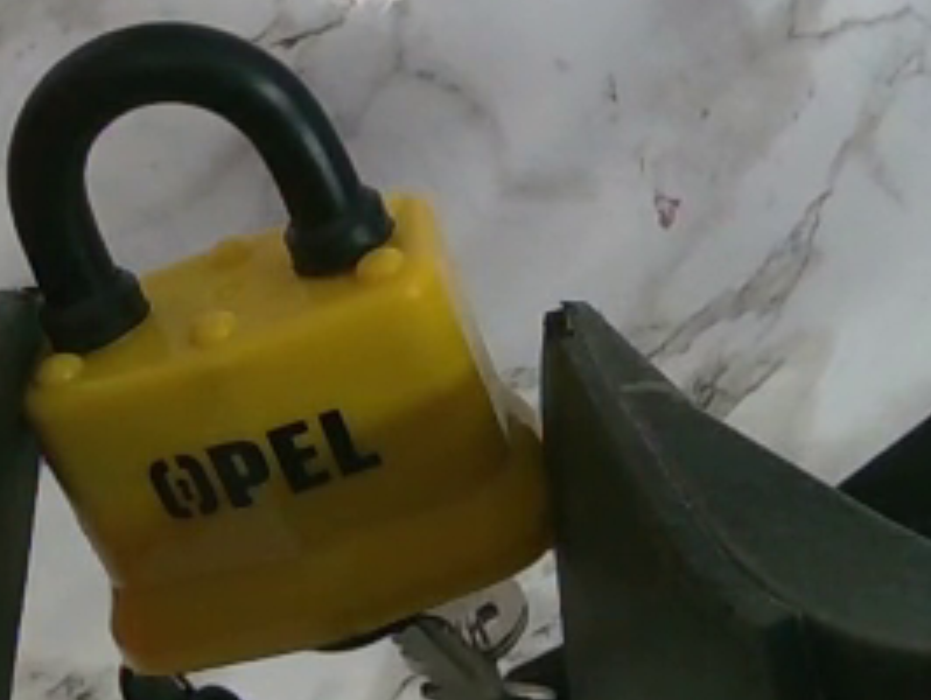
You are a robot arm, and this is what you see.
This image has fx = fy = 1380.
Can you tell whether the yellow-bodied padlock is broader than 3 cm? (yes/no) yes
How long do you think the yellow-bodied padlock is? Answer in a sentence. The length of the yellow-bodied padlock is about 6.4 cm.
What's the depth of the yellow-bodied padlock in this frame? Answer in a sentence. Measured from the camera, the yellow-bodied padlock is 13.1 cm away.
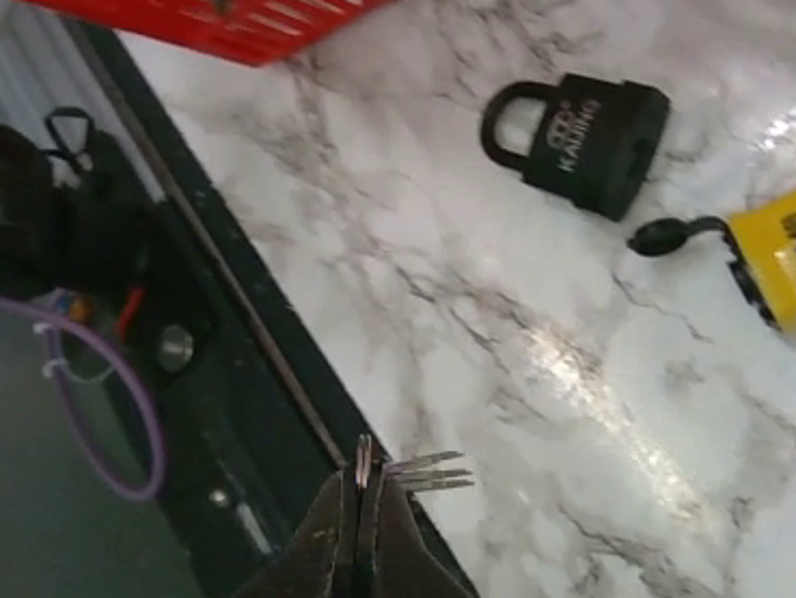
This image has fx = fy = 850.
Can you tell whether the black padlock is broader than 7 cm? (yes/no) no
What's the depth of the black padlock in this frame? Answer in a sentence. Measured from the camera, the black padlock is 35.8 cm away.
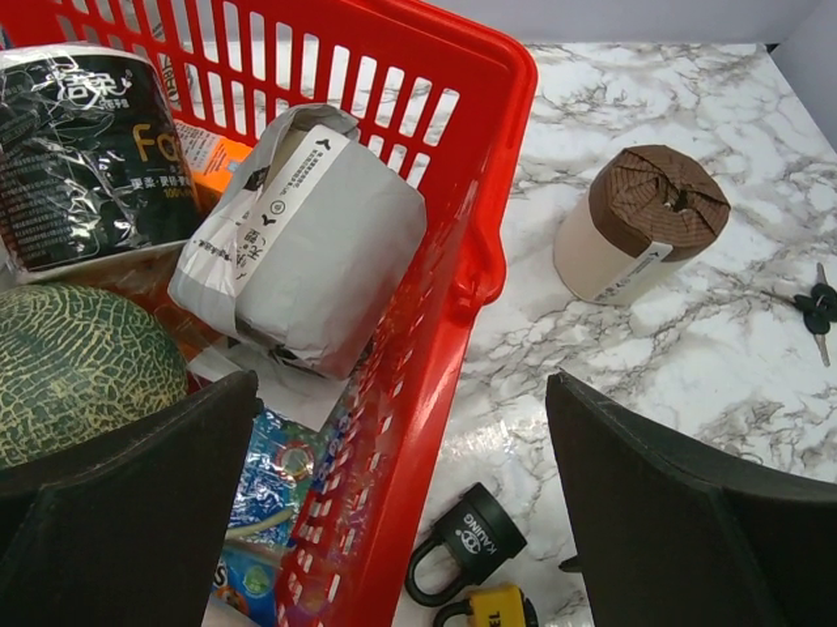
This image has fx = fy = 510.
What's the depth of the melon in this frame? Answer in a sentence. Measured from the camera, the melon is 23.2 cm away.
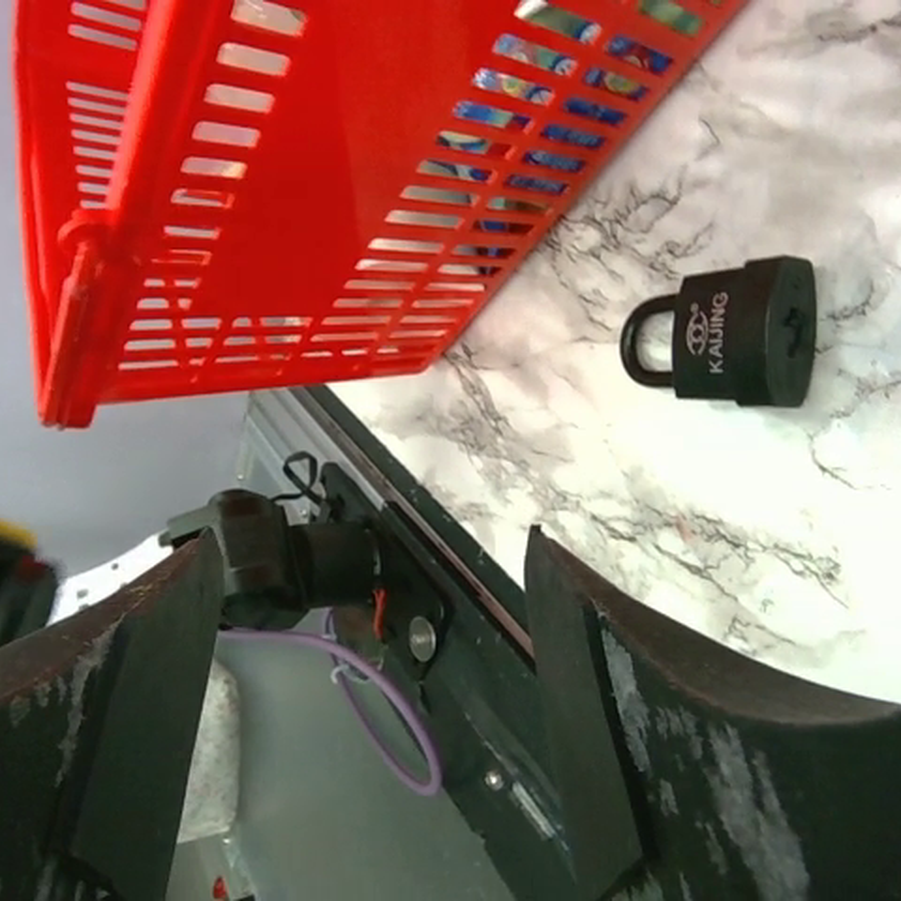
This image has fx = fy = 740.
What's the depth of the black padlock in this frame? Answer in a sentence. Measured from the camera, the black padlock is 27.8 cm away.
